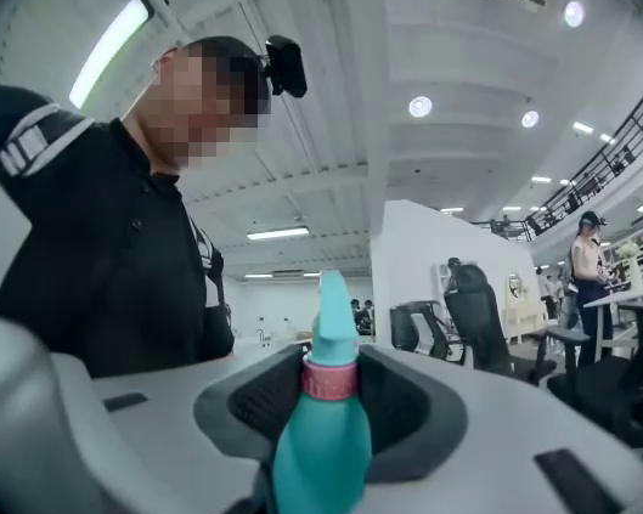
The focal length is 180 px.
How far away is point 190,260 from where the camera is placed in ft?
1.117

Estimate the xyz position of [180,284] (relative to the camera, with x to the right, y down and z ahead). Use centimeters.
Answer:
(-26.2, 5.2, 29.5)

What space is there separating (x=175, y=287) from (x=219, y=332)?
176 mm

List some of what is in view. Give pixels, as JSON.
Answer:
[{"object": "pink collar", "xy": [330, 379]}]

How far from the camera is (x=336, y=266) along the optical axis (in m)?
5.134

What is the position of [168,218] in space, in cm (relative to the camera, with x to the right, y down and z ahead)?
(-30.5, -7.6, 30.3)

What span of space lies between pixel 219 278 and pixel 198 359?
0.223 metres

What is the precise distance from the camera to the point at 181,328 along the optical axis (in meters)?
0.284

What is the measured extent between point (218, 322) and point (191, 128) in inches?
16.46

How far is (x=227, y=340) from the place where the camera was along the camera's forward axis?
0.417 metres

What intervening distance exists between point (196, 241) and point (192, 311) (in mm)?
170

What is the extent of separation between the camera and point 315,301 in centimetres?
516.1

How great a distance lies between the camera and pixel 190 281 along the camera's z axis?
32.5cm

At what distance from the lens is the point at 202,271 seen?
0.385 metres

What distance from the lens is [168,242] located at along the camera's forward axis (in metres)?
0.290
